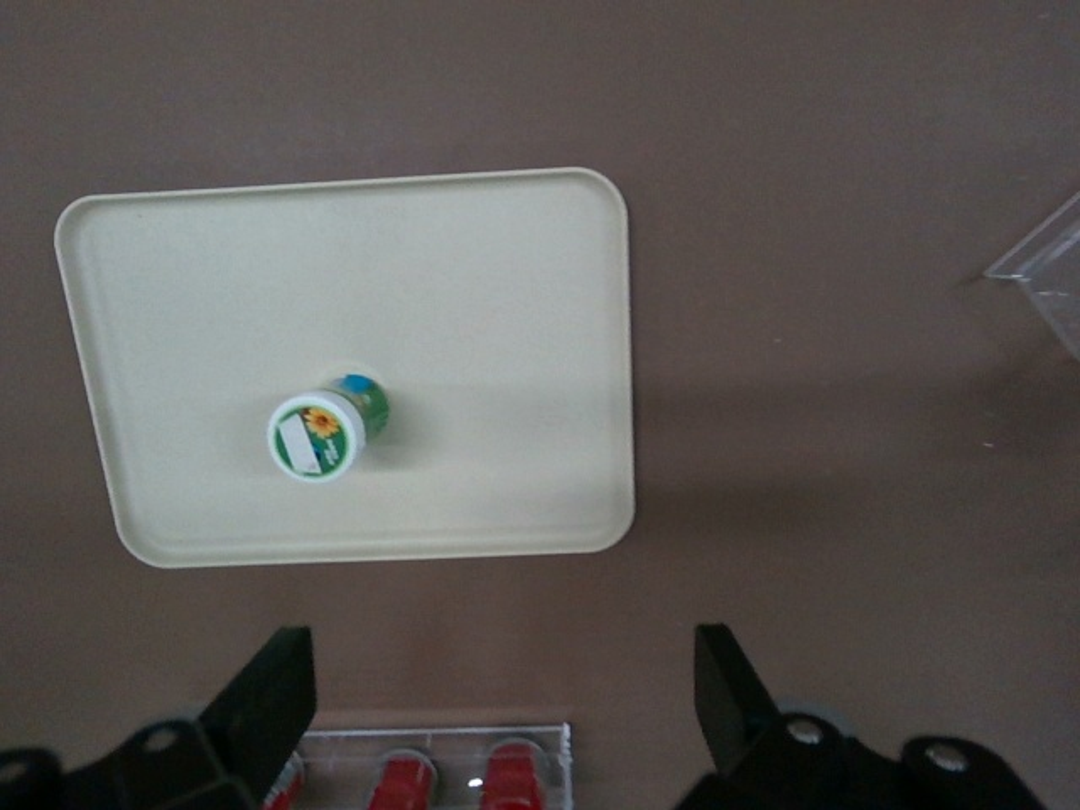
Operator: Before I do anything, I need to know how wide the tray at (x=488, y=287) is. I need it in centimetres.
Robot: My estimate is 26.7 centimetres.
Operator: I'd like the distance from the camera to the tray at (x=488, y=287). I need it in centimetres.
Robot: Looks like 43.5 centimetres.
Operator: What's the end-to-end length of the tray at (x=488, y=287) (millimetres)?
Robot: I'd put the tray at (x=488, y=287) at 383 millimetres.
